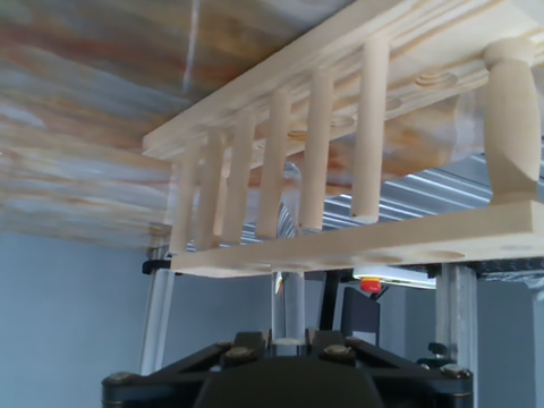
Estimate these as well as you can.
**depth from camera for point x=232, y=95
Report lengths in cm.**
22.7 centimetres

**How far away from the viewer does point x=155, y=152 sit, in cm?**
31.3 centimetres

**Tell me: point x=217, y=159 or point x=88, y=209, which is nearer the camera?**
point x=217, y=159

**What depth does the camera see point x=526, y=379 at, in cm?**
155.6 centimetres

**Depth to point x=443, y=81, please. Report lengths in cm.**
19.9 centimetres

**Report the depth value at point x=149, y=118. Report lengths in cm.**
30.1 centimetres

**Find the real distance, not the image one, between point x=443, y=81 and point x=149, y=118. Report lengths in cm.**
17.2 centimetres

